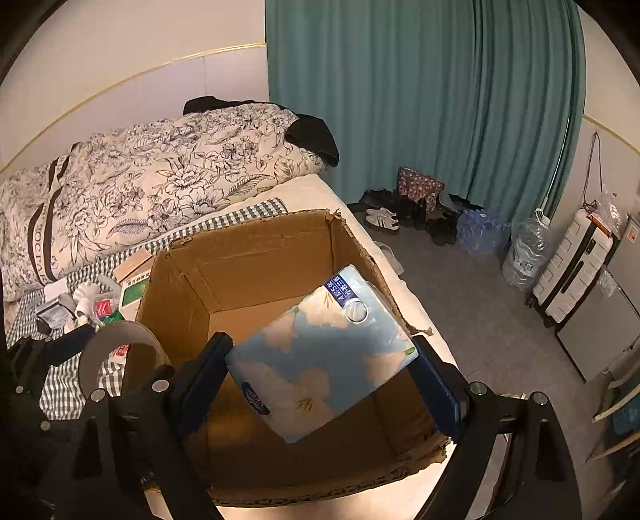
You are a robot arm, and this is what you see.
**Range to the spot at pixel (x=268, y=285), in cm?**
34.3

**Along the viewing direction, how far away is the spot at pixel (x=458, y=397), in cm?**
6.5

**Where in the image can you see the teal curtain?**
(x=420, y=100)

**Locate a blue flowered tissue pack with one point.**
(x=320, y=356)

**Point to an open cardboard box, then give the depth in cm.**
(x=260, y=248), 29.8 cm

